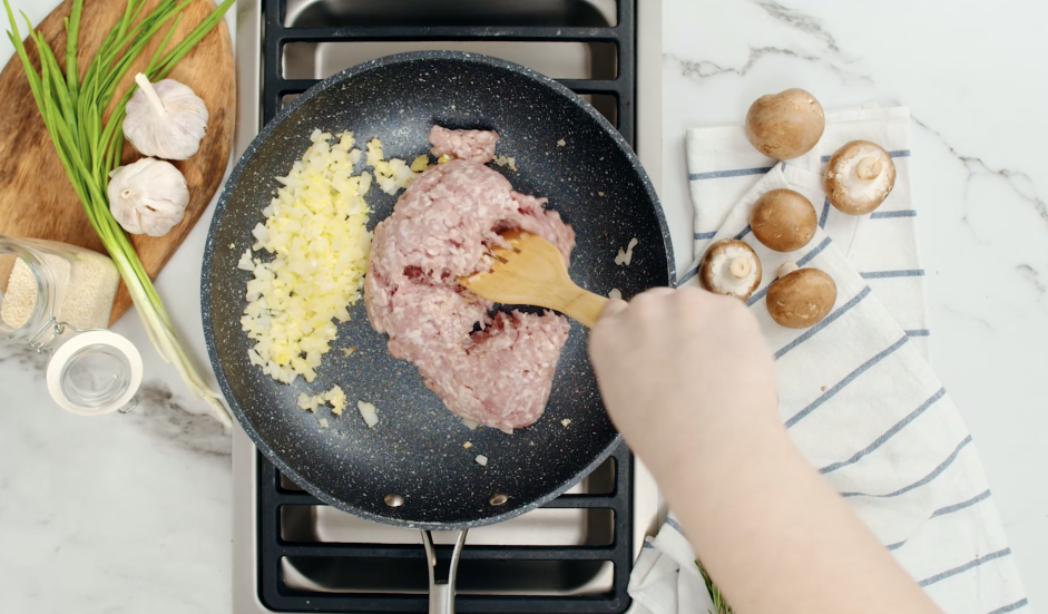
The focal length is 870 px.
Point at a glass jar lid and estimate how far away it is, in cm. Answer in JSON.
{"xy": [95, 373], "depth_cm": 55.0}
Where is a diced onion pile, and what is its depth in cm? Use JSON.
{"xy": [307, 260], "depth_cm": 54.7}
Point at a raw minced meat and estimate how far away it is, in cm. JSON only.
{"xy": [453, 312], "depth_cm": 54.1}
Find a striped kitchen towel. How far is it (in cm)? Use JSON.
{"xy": [850, 232], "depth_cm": 55.2}
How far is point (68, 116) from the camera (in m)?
0.534
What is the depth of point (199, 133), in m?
0.537
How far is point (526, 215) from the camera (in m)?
0.541
